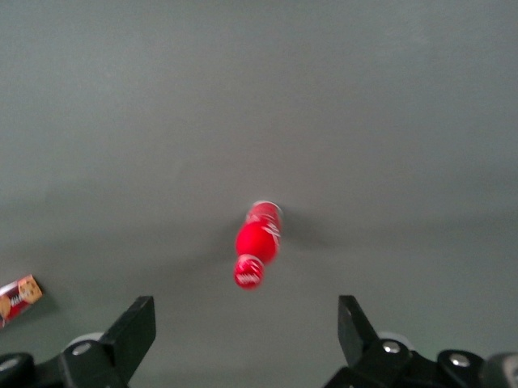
Is the bottle near (257, 245) still farther away than 30 cm along the line the tool tip is pointing?
nope
Does the ray from the fingers go within 1 cm of the bottle near (257, 245)?
nope
